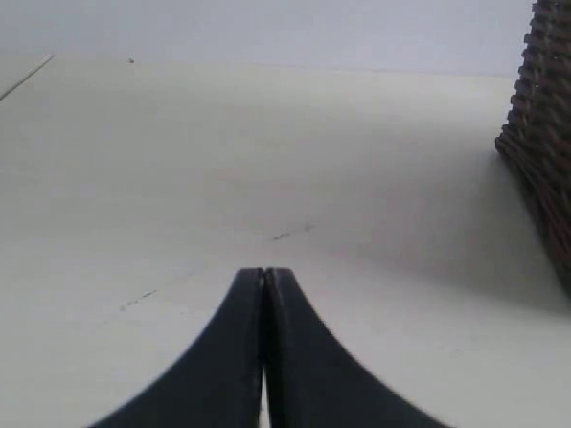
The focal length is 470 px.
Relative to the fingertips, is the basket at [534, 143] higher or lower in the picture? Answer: Higher.
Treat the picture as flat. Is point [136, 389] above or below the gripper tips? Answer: Below.
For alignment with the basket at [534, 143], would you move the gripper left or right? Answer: Right.
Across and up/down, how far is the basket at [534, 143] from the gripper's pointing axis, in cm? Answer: 23.8 cm to the right, 4.8 cm down.
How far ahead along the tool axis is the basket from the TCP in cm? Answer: 30.4 cm.
